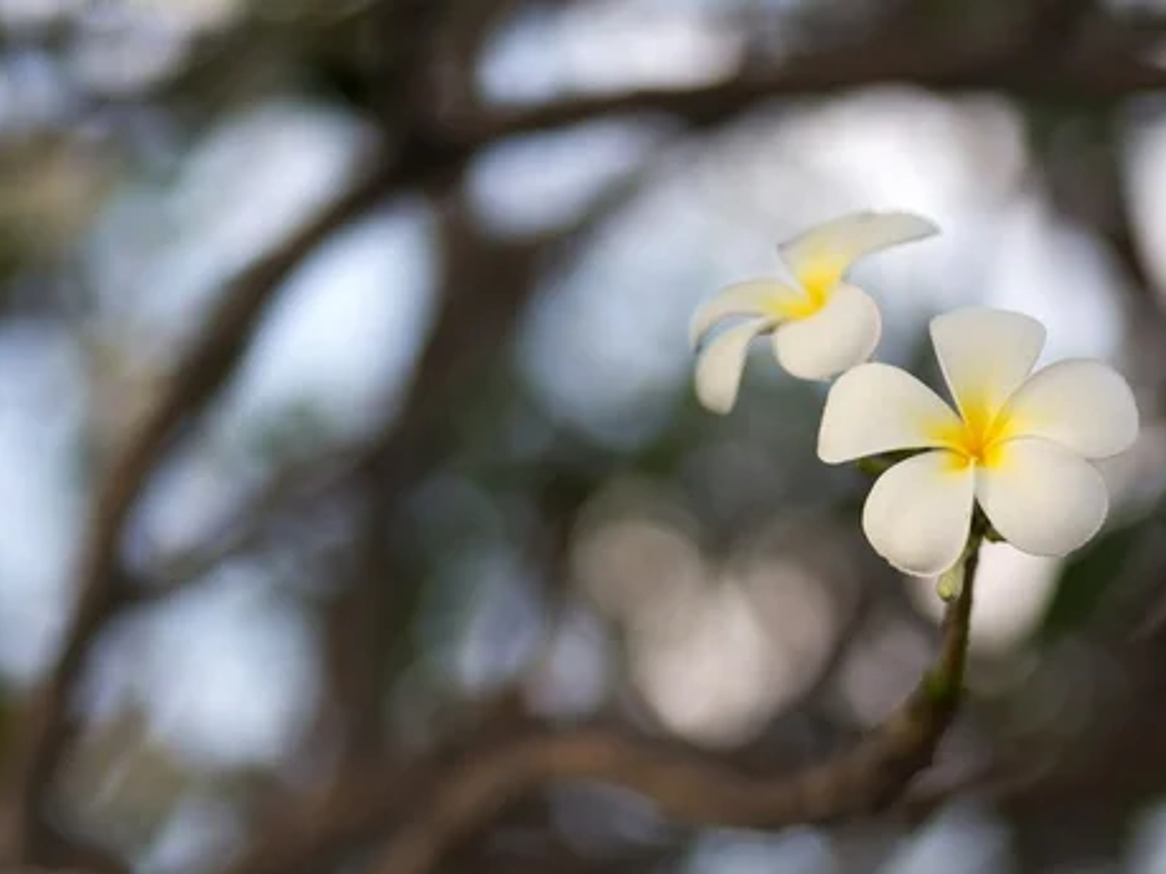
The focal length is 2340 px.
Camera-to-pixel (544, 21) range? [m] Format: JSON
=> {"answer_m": 1.388}
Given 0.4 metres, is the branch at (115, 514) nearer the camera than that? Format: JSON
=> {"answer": false}
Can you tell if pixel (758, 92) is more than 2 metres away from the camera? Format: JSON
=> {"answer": false}
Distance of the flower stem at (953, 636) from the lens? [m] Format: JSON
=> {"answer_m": 0.590}
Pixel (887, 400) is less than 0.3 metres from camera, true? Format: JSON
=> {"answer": false}
